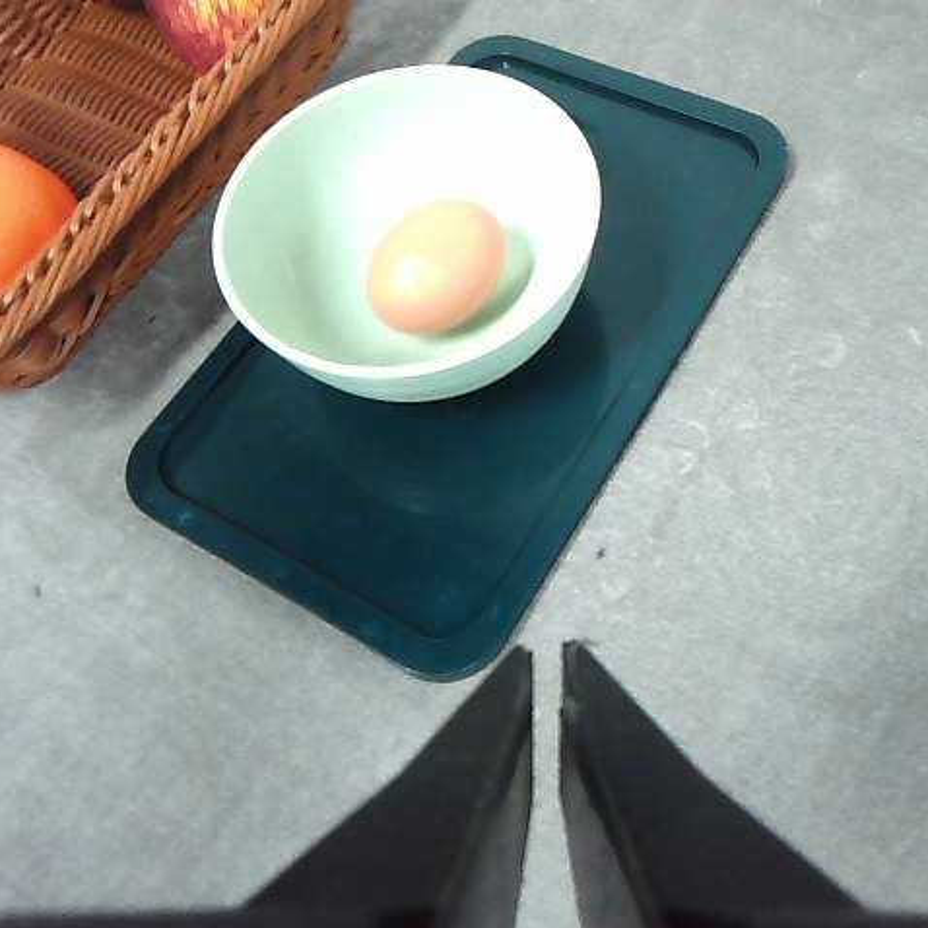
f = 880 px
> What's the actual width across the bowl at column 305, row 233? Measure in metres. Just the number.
0.128
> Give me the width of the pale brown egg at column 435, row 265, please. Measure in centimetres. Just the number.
5.7
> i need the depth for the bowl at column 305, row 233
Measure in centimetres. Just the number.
32.9
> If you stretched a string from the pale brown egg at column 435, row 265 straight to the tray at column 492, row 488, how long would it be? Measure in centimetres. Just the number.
8.3
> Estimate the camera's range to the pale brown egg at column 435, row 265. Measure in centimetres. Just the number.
31.6
